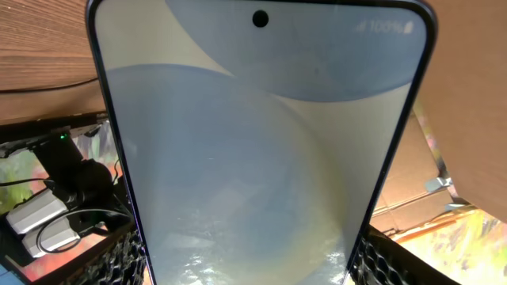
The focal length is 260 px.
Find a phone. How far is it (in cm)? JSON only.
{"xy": [259, 89], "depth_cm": 6.3}
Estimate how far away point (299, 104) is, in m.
0.07
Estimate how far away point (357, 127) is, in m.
0.07
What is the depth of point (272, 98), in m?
0.06
